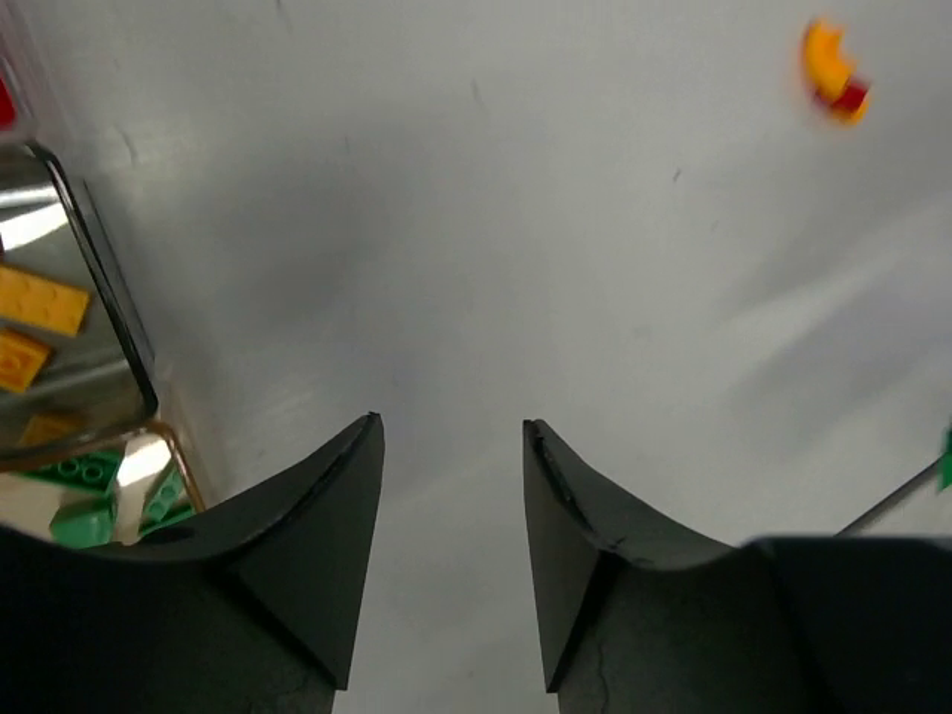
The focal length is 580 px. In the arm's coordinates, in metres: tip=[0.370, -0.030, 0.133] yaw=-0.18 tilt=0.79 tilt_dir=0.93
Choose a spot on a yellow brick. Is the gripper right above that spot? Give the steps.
Yellow brick: at (24, 356)
Where the gripper would land: (349, 351)
Error right in the image ≈ -0.116 m
Error up in the image ≈ 0.007 m
Image right, in the arm's axes = (cos(yaw), sin(yaw)) = (cos(-0.18), sin(-0.18)) = (0.984, -0.179)
Image up, in the arm's axes = (-sin(yaw), cos(yaw)) = (0.179, 0.984)
Move = error right × image right + error up × image up = -0.116 × (0.984, -0.179) + 0.007 × (0.179, 0.984) = (-0.113, 0.028) m
Target = tip + move = (0.370, -0.030) + (-0.113, 0.028) = (0.257, -0.002) m
Distance to move = √((-0.113)² + 0.028²) = 0.116 m
Lined up (within 0.02 m)? 0.116 ≥ 0.02, so no
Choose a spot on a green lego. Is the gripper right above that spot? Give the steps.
Green lego: at (84, 524)
Where the gripper would land: (349, 351)
Error right in the image ≈ -0.105 m
Error up in the image ≈ -0.057 m
Image right, in the arm's axes = (cos(yaw), sin(yaw)) = (cos(-0.18), sin(-0.18)) = (0.984, -0.179)
Image up, in the arm's axes = (-sin(yaw), cos(yaw)) = (0.179, 0.984)
Move = error right × image right + error up × image up = -0.105 × (0.984, -0.179) + (-0.057) × (0.179, 0.984) = (-0.114, -0.037) m
Target = tip + move = (0.370, -0.030) + (-0.114, -0.037) = (0.256, -0.067) m
Distance to move = √((-0.114)² + (-0.037)²) = 0.120 m
Lined up (within 0.02 m)? 0.120 ≥ 0.02, so no
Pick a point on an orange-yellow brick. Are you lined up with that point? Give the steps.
Orange-yellow brick: at (34, 301)
Where the gripper would land: (349, 351)
Error right in the image ≈ -0.112 m
Error up in the image ≈ 0.026 m
Image right, in the arm's axes = (cos(yaw), sin(yaw)) = (cos(-0.18), sin(-0.18)) = (0.984, -0.179)
Image up, in the arm's axes = (-sin(yaw), cos(yaw)) = (0.179, 0.984)
Move = error right × image right + error up × image up = -0.112 × (0.984, -0.179) + 0.026 × (0.179, 0.984) = (-0.106, 0.046) m
Target = tip + move = (0.370, -0.030) + (-0.106, 0.046) = (0.264, 0.016) m
Distance to move = √((-0.106)² + 0.046²) = 0.116 m
Lined up (within 0.02 m)? 0.116 ≥ 0.02, so no
